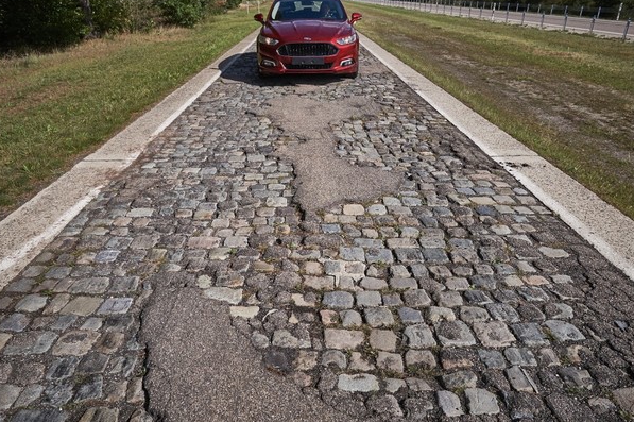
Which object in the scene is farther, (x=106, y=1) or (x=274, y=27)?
(x=106, y=1)

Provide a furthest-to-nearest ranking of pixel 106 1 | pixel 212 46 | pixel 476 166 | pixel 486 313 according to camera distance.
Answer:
pixel 106 1 → pixel 212 46 → pixel 476 166 → pixel 486 313

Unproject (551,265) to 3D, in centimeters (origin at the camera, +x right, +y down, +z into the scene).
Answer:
(185, 43, 366)

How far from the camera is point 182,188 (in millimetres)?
5015

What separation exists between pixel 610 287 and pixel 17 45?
2234 centimetres

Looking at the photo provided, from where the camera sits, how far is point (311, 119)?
748 centimetres

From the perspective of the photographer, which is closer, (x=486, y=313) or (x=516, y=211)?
(x=486, y=313)

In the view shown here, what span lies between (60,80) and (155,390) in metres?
11.4

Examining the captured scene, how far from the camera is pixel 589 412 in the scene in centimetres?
238

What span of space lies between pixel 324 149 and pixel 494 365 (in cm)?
398

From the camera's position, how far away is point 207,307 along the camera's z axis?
123 inches

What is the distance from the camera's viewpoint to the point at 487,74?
41.4 ft

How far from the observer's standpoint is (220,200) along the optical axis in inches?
187

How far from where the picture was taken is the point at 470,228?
423 cm

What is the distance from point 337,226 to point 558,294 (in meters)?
1.83

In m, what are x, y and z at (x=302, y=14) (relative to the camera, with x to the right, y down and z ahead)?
(-0.34, -4.53, 10.64)

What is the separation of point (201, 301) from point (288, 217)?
1427mm

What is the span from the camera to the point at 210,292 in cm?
328

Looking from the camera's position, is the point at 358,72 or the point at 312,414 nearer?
the point at 312,414

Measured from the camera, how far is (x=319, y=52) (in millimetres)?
9548

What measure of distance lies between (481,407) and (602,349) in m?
0.97

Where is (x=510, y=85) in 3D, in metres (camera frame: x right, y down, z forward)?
(4.69, -3.04, 11.26)

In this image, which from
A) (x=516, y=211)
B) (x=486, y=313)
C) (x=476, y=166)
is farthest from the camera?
(x=476, y=166)
